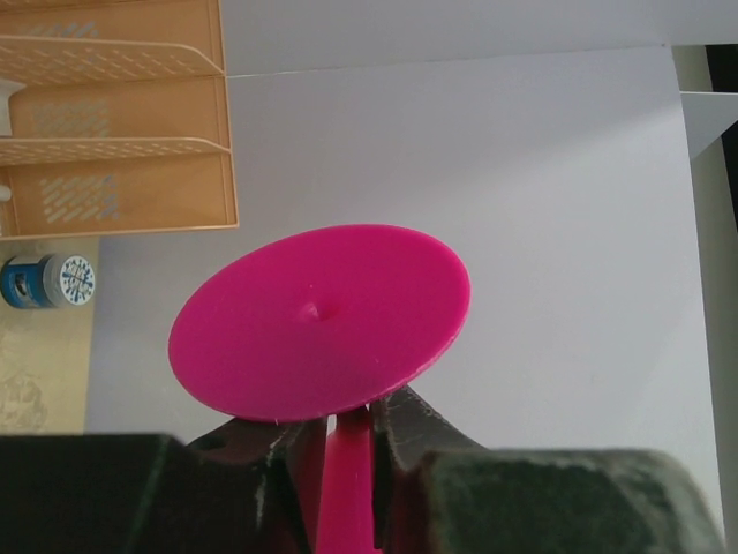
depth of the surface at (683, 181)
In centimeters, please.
69.0 cm.
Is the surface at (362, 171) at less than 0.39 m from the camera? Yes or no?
No.
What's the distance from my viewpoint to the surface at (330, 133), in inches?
29.2 in.
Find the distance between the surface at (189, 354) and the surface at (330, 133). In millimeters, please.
693 mm.
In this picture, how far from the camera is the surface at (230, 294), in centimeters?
11.6 cm.
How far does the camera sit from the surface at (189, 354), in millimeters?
102 mm.
